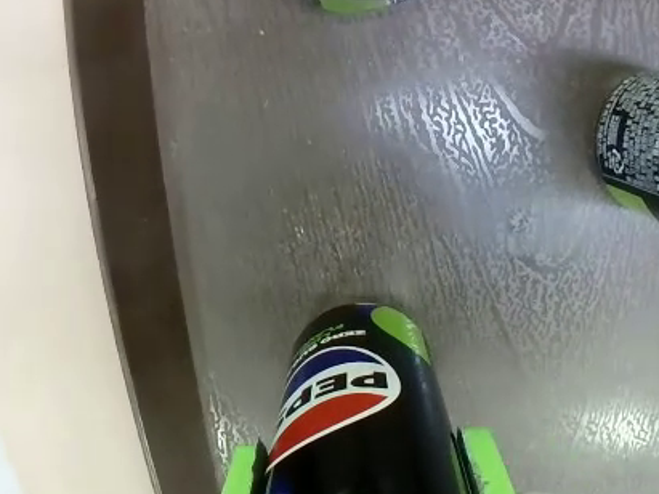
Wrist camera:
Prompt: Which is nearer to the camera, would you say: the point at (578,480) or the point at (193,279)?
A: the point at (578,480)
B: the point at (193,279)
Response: B

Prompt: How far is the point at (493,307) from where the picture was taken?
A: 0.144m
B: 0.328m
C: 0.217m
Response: C

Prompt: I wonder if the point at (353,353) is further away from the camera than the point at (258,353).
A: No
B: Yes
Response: A

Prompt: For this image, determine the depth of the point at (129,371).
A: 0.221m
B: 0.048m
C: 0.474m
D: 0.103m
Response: A

